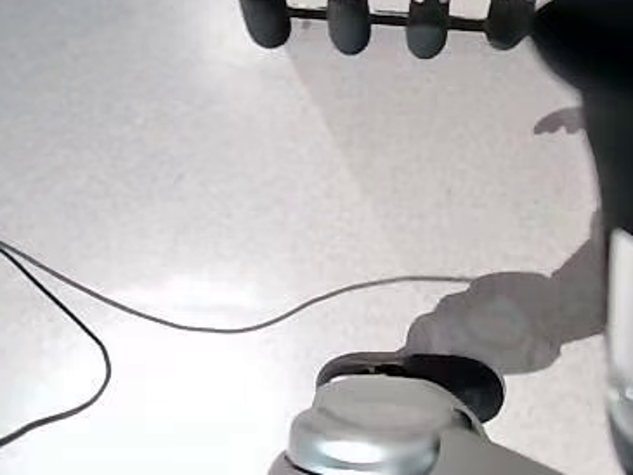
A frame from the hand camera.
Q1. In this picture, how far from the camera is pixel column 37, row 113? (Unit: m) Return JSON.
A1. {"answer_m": 0.721}

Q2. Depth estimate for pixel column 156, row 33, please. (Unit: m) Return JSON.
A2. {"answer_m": 0.718}

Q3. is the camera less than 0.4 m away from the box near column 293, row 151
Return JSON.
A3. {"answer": null}

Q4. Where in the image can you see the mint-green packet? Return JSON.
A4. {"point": null}

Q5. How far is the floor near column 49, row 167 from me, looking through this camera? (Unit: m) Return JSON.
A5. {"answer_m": 0.700}

